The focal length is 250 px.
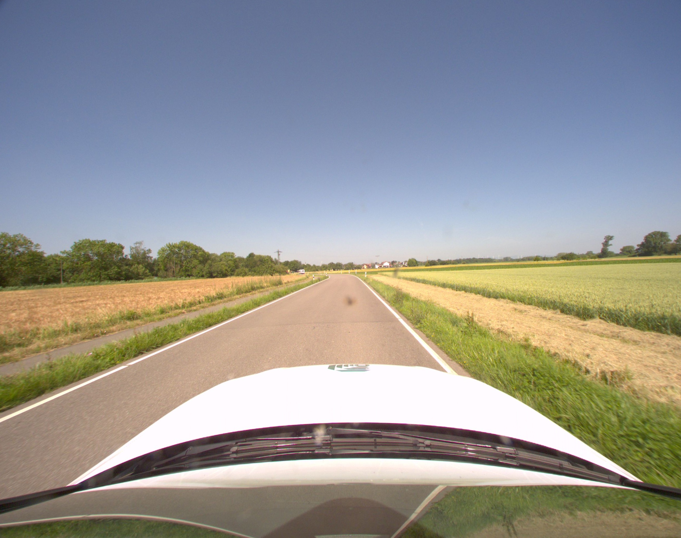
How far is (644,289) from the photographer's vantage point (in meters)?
13.0

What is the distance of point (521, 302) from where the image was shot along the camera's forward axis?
1219 centimetres

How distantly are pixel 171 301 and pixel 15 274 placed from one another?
85289 millimetres

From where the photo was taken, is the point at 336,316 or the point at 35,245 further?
the point at 35,245

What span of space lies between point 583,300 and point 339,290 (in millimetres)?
12532

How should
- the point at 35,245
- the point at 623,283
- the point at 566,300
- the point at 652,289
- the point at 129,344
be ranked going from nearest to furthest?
the point at 129,344, the point at 566,300, the point at 652,289, the point at 623,283, the point at 35,245

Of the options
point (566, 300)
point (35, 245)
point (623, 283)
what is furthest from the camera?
point (35, 245)

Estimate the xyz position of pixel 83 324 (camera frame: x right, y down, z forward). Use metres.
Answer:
(-9.16, 1.97, 8.92)

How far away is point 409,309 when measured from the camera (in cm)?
786

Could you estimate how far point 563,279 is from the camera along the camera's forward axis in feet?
69.0

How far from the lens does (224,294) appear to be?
18953mm

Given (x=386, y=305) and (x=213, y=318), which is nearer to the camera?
(x=213, y=318)

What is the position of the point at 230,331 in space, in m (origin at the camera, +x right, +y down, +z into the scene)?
(-3.10, 1.71, 6.89)

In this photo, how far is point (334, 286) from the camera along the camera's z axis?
73.0ft

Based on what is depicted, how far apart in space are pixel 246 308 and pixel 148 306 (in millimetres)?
5066

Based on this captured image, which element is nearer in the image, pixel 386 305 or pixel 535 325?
pixel 535 325

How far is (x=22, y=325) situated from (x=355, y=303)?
11.8m

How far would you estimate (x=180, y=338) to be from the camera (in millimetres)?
6492

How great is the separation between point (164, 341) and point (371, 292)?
38.6 feet

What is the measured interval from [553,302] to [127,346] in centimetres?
1407

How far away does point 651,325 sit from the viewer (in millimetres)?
6985

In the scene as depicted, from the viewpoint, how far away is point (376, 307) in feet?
32.2

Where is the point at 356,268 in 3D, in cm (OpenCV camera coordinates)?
(261, 28, 6024)
